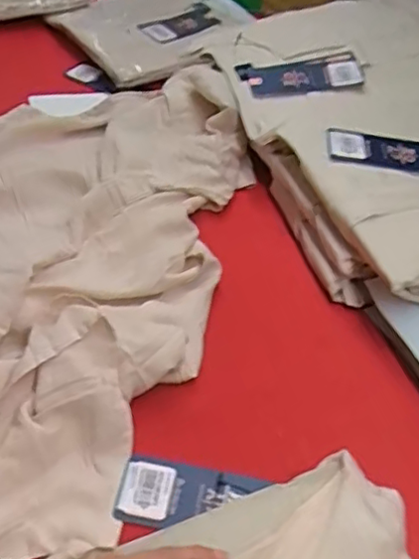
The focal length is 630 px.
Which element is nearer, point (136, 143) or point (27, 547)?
point (27, 547)

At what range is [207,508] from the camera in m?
0.432

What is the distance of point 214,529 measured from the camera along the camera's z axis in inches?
16.41

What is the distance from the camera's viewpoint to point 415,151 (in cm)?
58.5

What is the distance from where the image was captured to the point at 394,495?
42.4cm

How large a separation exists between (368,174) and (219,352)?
211 mm

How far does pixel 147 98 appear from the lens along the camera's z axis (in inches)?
27.46

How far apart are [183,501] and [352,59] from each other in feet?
1.608

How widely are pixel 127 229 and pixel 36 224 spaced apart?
0.095 m

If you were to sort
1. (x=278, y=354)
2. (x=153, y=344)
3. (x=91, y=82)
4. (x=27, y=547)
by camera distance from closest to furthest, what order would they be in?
1. (x=27, y=547)
2. (x=153, y=344)
3. (x=278, y=354)
4. (x=91, y=82)

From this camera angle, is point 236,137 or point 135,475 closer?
point 135,475

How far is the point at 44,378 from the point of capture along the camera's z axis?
1.451 ft

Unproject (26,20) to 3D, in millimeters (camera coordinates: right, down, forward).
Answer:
(-242, -343, 826)

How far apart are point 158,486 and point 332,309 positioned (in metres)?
0.222

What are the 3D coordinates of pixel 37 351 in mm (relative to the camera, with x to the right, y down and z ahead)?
(-119, 50, 446)

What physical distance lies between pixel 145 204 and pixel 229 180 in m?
0.098

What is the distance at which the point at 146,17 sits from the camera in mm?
874

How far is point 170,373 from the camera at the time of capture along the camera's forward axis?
0.479m

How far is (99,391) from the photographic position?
44.2cm

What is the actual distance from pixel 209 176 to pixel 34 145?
195mm

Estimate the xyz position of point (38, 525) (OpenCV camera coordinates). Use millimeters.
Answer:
(-107, 155, 413)

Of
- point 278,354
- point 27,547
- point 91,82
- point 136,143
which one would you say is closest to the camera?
point 27,547
